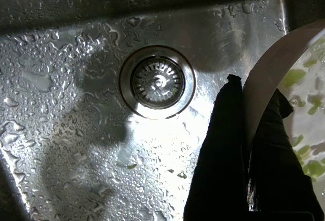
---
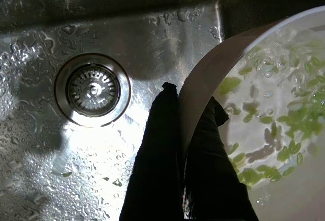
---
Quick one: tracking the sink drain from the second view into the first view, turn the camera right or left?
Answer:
right
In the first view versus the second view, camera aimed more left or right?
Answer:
left
